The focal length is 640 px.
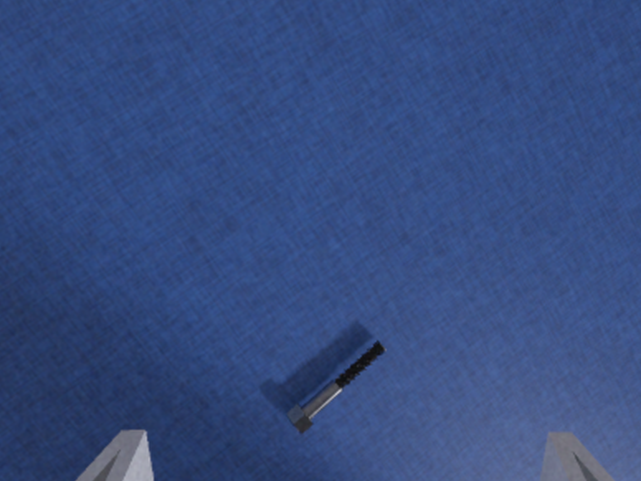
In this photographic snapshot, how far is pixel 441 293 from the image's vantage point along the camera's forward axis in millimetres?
256

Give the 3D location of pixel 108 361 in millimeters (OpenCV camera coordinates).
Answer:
(-72, 41, 225)

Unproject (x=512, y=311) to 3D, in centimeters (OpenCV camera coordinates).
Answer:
(8.1, 2.9, 26.7)

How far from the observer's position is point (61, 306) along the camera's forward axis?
21.8cm

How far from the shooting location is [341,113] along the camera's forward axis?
23.0 centimetres

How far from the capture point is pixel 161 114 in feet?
0.701

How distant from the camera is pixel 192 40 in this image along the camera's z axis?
0.211m

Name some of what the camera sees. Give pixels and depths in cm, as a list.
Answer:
- bolt (331,390): 24.3 cm

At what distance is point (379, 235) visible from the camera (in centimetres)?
24.4

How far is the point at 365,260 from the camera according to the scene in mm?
244

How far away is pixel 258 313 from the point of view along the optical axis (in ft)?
0.776
